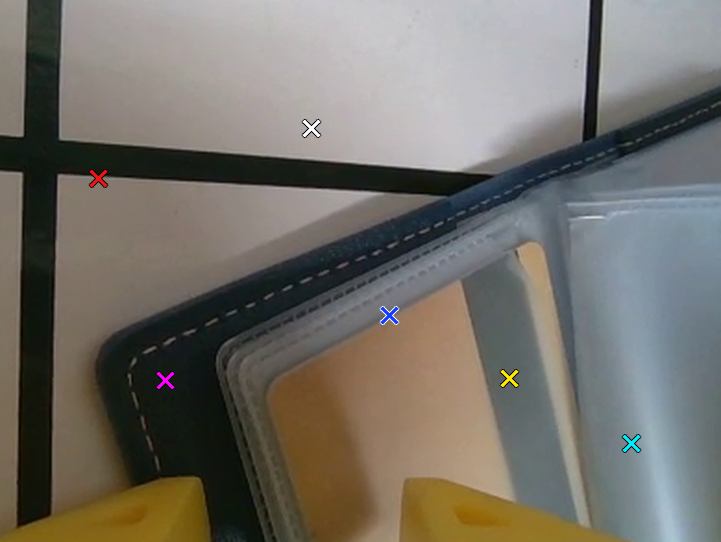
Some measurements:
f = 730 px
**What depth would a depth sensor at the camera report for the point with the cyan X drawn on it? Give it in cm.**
13.7

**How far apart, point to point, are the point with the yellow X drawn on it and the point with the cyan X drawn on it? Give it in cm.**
3.2

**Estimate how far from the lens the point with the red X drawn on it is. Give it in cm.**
8.5

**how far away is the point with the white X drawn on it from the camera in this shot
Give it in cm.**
10.3

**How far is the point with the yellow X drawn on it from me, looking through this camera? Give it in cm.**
12.1

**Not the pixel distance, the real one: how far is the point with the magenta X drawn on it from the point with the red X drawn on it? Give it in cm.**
2.6

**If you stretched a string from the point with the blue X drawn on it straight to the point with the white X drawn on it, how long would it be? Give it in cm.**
2.9

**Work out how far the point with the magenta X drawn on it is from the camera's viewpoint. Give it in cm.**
8.8

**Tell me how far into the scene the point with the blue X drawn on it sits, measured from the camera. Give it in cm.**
10.4

